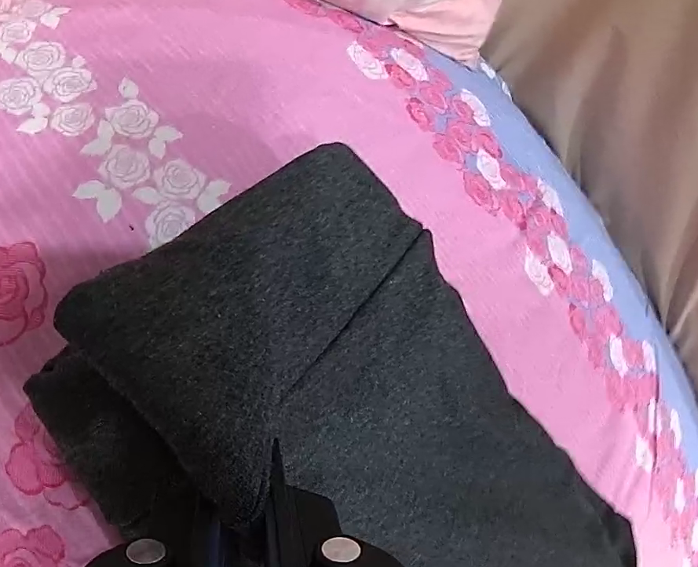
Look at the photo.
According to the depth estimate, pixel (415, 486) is 6.8 inches from the camera.
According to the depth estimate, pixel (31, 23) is 7.4 inches from the camera.
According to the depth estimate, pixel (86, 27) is 8.1 inches from the camera.
